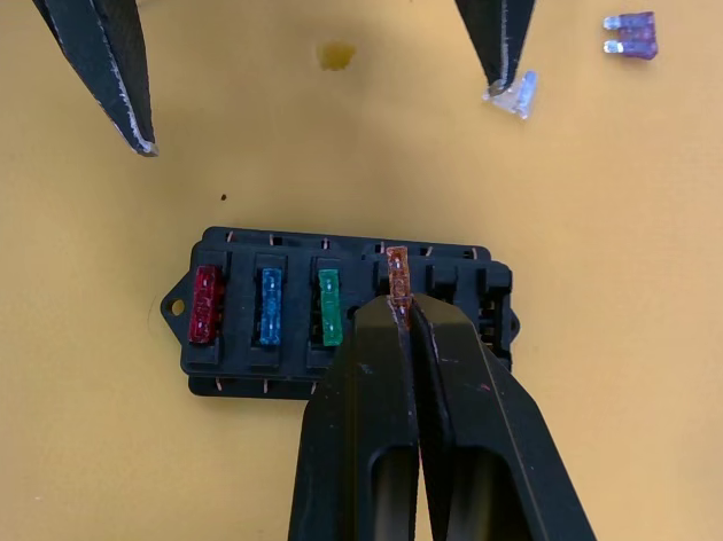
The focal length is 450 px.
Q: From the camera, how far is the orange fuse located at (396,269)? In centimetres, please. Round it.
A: Around 11 cm
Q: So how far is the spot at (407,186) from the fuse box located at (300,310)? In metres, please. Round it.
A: Around 0.06 m
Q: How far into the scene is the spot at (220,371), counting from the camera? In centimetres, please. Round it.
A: Around 12 cm
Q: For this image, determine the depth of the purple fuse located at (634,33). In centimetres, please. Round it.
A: Around 17 cm
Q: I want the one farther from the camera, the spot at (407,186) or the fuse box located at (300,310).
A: The spot at (407,186)
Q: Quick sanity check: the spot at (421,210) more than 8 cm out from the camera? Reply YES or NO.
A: YES
